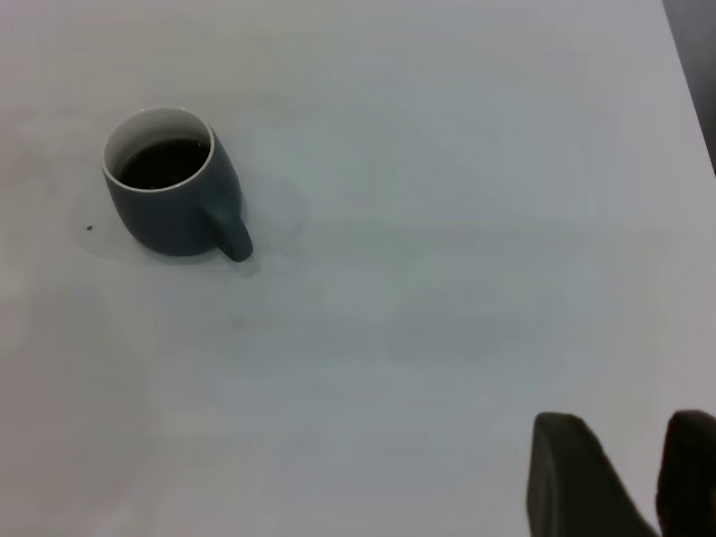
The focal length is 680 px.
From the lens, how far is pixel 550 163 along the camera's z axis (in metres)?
0.598

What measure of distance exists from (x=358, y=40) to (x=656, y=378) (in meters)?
0.411

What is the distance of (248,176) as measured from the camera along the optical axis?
58.7 centimetres

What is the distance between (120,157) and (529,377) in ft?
1.141

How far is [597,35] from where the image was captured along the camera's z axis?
680 millimetres

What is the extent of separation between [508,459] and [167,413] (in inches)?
9.42

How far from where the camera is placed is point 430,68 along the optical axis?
654mm

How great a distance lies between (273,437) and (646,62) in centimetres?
50.1

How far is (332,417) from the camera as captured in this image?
1.580ft

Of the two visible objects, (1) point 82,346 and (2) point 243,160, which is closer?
(1) point 82,346

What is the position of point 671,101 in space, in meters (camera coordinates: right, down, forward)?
(0.297, -0.161, 0.638)

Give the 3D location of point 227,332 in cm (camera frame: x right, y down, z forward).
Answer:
(-9.4, 4.4, 51.4)

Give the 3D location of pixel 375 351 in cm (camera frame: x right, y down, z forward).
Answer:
(1.8, 5.8, 50.7)

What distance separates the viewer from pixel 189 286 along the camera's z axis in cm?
53.3

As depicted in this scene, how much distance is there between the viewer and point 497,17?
691 mm

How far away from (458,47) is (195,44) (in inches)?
10.07

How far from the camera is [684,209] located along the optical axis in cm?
57.6

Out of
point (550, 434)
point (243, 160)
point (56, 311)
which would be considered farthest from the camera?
point (243, 160)

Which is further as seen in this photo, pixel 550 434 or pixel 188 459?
pixel 188 459

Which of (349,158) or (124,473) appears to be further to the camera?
(349,158)

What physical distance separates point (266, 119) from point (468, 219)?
0.205m

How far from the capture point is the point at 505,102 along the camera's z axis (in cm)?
63.4

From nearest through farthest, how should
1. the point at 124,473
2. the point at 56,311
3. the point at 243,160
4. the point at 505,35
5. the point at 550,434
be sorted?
the point at 550,434, the point at 124,473, the point at 56,311, the point at 243,160, the point at 505,35
